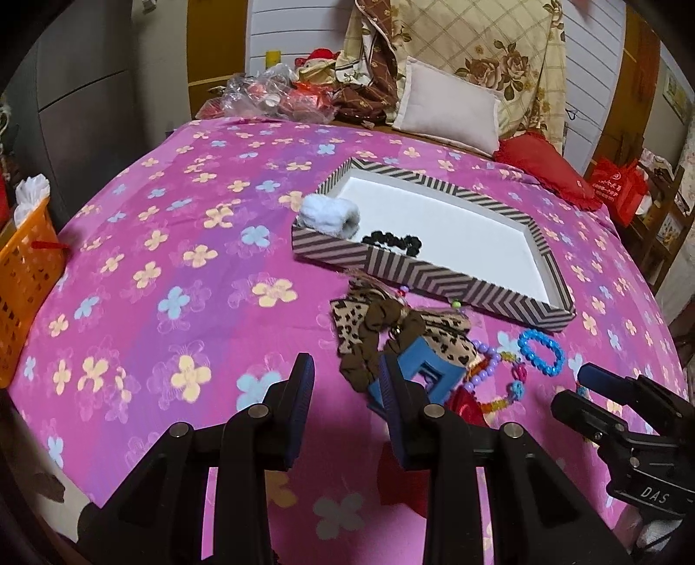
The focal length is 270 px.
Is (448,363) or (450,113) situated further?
(450,113)

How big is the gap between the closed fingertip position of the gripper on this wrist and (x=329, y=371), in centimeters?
8.8

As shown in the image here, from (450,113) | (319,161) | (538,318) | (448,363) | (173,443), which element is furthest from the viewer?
(450,113)

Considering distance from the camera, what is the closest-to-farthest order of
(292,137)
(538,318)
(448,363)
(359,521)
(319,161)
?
(359,521)
(448,363)
(538,318)
(319,161)
(292,137)

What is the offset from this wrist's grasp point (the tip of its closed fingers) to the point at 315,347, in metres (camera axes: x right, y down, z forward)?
(-0.028, 0.012, 0.093)

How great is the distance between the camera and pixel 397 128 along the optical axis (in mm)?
788

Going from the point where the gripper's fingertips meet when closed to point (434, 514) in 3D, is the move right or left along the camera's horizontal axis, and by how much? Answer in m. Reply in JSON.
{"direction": "right", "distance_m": 0.019}

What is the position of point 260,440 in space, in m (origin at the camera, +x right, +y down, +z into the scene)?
(-0.026, 0.044, 0.068)

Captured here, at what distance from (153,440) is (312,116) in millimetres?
850

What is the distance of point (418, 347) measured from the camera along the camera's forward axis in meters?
0.20

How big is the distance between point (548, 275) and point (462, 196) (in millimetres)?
187

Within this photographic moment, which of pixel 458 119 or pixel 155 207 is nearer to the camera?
pixel 155 207

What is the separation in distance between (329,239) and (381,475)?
8.05 inches

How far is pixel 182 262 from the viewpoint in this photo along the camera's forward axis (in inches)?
10.65

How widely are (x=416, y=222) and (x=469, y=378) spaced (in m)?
0.22

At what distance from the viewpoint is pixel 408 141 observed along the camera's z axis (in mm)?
608

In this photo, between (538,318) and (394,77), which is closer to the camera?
(538,318)

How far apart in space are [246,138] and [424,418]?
678 mm

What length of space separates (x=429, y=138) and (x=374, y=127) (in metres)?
0.20

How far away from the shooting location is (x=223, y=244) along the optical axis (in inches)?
11.57

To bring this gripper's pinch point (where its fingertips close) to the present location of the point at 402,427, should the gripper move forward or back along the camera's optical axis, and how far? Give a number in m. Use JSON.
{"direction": "back", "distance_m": 0.057}

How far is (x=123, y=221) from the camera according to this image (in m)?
0.32

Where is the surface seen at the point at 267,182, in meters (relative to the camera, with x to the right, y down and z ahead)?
(-0.133, -0.180, 0.400)

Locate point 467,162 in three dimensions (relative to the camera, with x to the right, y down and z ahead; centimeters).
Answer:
(29.4, -31.9, 55.7)

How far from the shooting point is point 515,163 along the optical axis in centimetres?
67.4

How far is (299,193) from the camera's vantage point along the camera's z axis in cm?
35.3

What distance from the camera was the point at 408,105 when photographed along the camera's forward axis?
76.9cm
